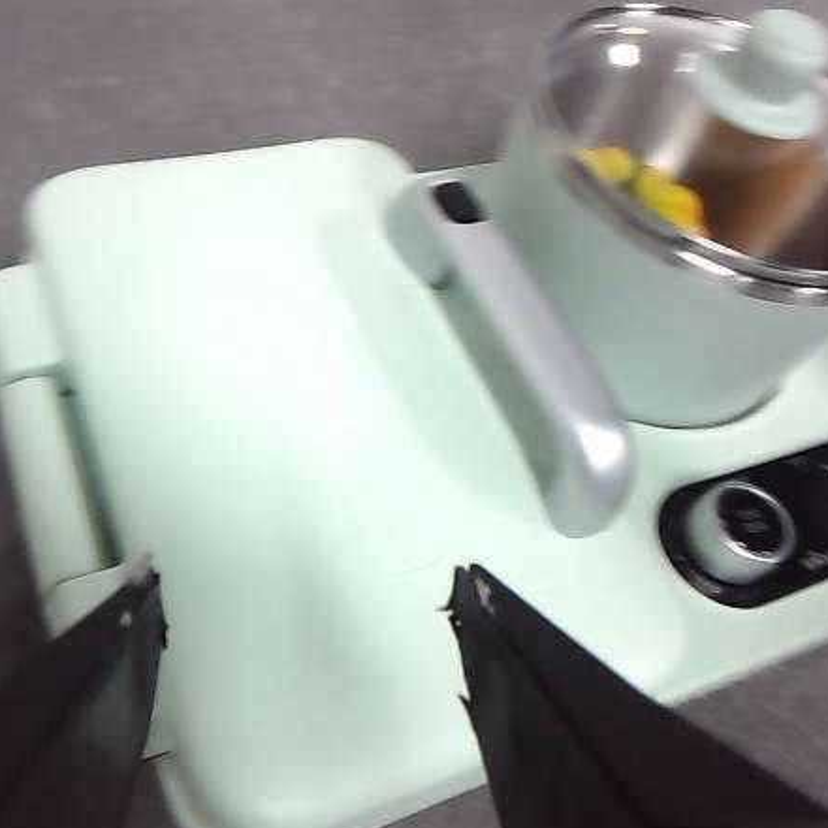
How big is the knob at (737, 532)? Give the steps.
Real span ≈ 3.9 cm
Opposite edges: (702, 568), (774, 496)
Span in the image = √((774 - 702)² + (568 - 496)²) = 102 px
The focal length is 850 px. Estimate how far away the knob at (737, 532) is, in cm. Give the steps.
Depth = focal length × real span / span in the image = 850 × 3.9 / 102 = 32.5 cm
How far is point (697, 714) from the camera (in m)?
0.346
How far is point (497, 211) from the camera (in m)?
0.364
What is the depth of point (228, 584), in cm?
25.2
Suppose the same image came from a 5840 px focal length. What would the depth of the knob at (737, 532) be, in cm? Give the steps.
Depth = focal length × real span / span in the image = 5840 × 3.9 / 102 = 223.3 cm
